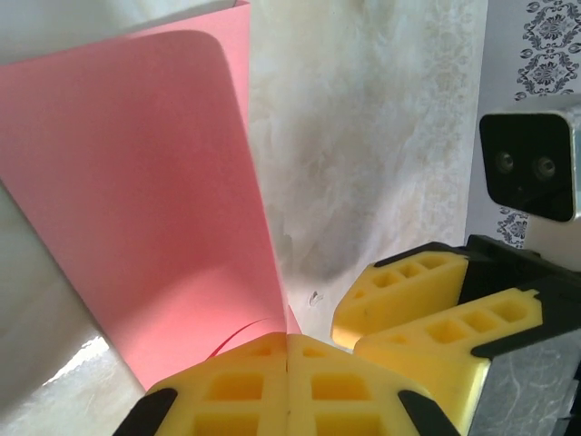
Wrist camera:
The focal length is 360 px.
camera depth of the surface at (x=355, y=423): 6 centimeters.
camera-to-surface at (x=350, y=371) distance: 7 centimeters.
the surface at (x=320, y=95) or the surface at (x=500, y=42) farther away: The surface at (x=500, y=42).
distance from camera to the surface at (x=355, y=262): 22 centimeters.
camera depth of the surface at (x=324, y=238): 18 centimeters.
the surface at (x=265, y=143) range from camera: 14 centimeters.
